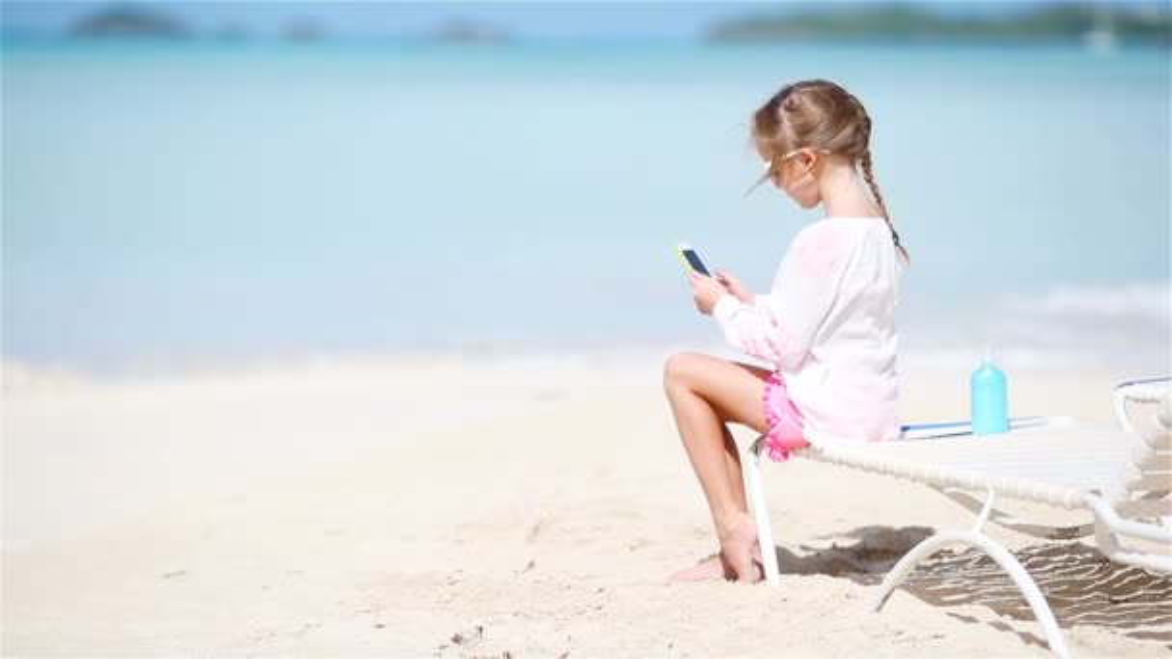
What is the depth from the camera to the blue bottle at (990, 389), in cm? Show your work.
Opposite edges: (987, 352), (991, 434)
Physical size across the view ~ 21.7 cm
Size in the image = sqrt((991 - 987)**2 + (434 - 352)**2) = 82 px
Focal length ~ 1860 px
Depth = focal length * physical size / size in the image = 1860 * 21.7 / 82 = 492.2 cm
